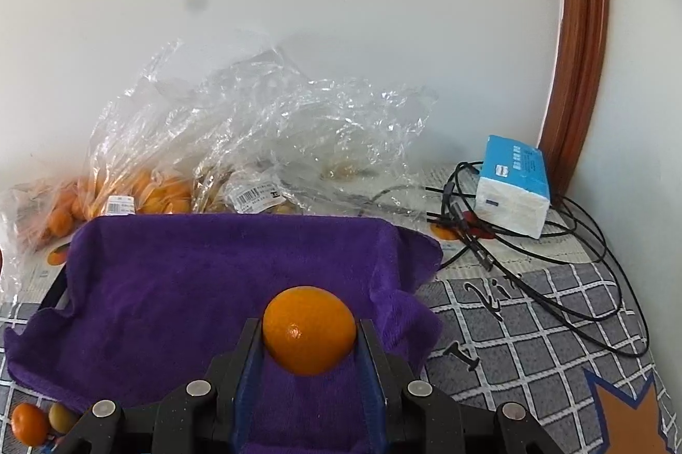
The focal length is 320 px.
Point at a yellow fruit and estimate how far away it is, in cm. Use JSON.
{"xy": [309, 330], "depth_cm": 10.1}
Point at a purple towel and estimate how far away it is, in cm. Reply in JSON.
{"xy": [166, 292], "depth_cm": 27.5}
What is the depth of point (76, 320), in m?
0.249
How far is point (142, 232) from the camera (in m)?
0.309
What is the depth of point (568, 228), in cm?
31.6
